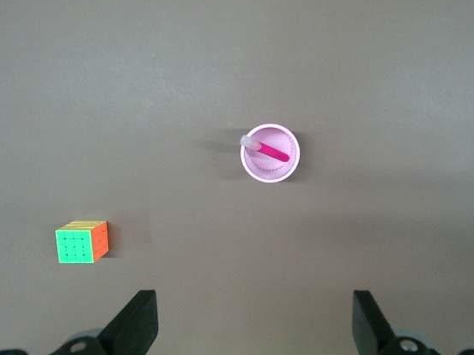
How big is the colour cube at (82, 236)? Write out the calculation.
Real size ≈ 7.5 cm
Opposite edges: (82, 220), (82, 262)
Size in pixels = 262 - 220 = 42 px
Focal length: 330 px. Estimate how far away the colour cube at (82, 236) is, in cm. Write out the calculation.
Distance from the camera = focal length * real size / size in pixels = 330 * 7.5 / 42 = 58.9 cm
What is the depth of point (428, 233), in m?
0.64
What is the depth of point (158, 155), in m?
0.60
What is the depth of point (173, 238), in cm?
62.6
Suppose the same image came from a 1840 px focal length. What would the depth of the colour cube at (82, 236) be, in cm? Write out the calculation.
Distance from the camera = focal length * real size / size in pixels = 1840 * 7.5 / 42 = 328.6 cm
